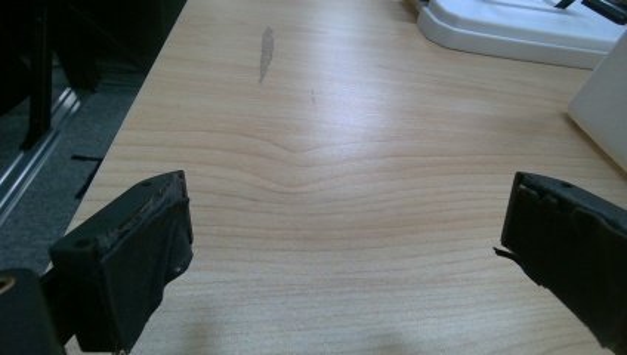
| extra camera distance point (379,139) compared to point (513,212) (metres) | 0.139 |
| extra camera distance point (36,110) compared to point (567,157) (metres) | 0.839 |
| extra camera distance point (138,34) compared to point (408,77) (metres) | 1.046 |
